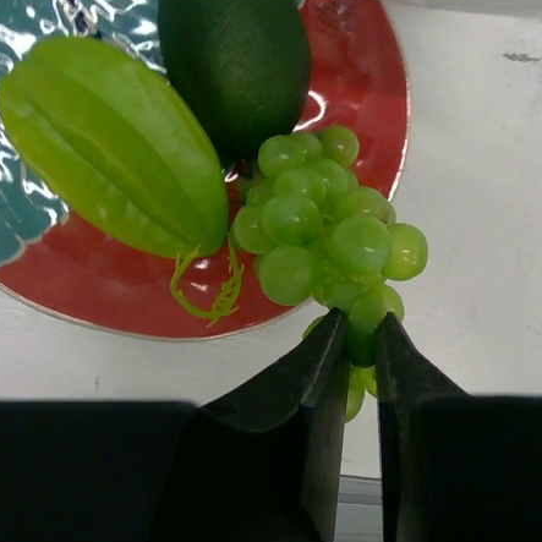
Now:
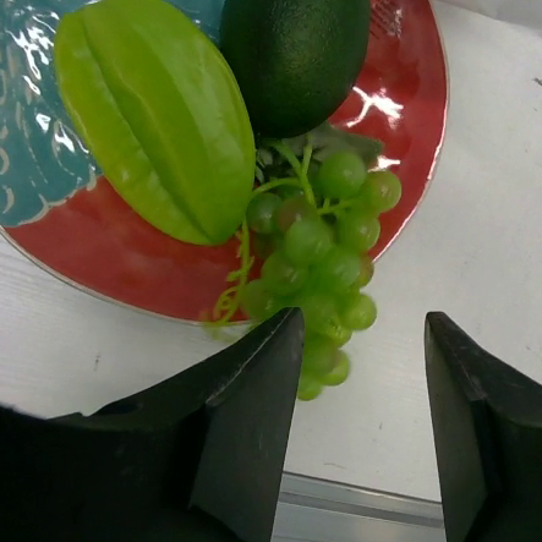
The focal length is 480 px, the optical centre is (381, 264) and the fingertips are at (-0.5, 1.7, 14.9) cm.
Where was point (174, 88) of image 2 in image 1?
[119, 117]
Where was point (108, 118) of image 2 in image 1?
[69, 164]
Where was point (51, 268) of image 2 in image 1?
[35, 302]
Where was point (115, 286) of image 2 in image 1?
[97, 314]
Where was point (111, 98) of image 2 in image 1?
[67, 145]
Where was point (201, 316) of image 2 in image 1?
[186, 332]
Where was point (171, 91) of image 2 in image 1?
[118, 120]
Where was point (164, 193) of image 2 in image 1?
[145, 219]
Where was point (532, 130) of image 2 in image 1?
[508, 107]
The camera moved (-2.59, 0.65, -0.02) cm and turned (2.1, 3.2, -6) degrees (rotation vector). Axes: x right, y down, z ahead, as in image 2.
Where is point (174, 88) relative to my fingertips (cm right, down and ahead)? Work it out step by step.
Same point in image 1: (119, 117)
Lens distortion: small
Corrected for the turn = (119, 117) rotated by (-2.1, -3.2, 6) degrees = (103, 103)
Parallax in x = 103 - 174 = -71 px
Pixels from centre = 103 - 381 = -278 px
Depth = (focal length · move right - pixels from centre · move ahead) / parallax = (480 · (-2.59) - (-278) · (-0.02)) / (-71) = (-1243.2 - 5.56) / (-71) = -1248.76 / (-71) = 17.6 cm
Right of the camera = (x - centre x) · depth / focal length = (174 - 381) · 17.6 / 480 = -7.6 cm
Down from the camera = (y - centre y) · depth / focal length = (88 - 264) · 17.6 / 480 = -6.5 cm
Offset = (right, down, depth) - fingertips = (-7.6, -6.5, 17.6) - (-0.5, 1.7, 14.9) = (-7.1, -8.2, 2.7) cm
Is that point where the fingertips would close? no
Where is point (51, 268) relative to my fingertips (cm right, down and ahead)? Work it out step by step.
Same point in image 1: (35, 302)
Lens distortion: small
Corrected for the turn = (35, 302) rotated by (-2.1, -3.2, 6) degrees = (-11, 282)
Parallax in x = -11 - 51 = -62 px
Pixels from centre = -11 - 381 = -392 px
Depth = (focal length · move right - pixels from centre · move ahead) / parallax = (480 · (-2.59) - (-392) · (-0.02)) / (-62) = (-1243.2 - 7.84) / (-62) = -1251.04 / (-62) = 20.2 cm
Right of the camera ≈ -14.1 cm
Down from the camera ≈ 0.2 cm
Offset = (right, down, depth) - fingertips = (-14.1, 0.2, 20.2) - (-0.5, 1.7, 14.9) = (-13.6, -1.5, 5.3) cm
Is that point where the fingertips would close? no
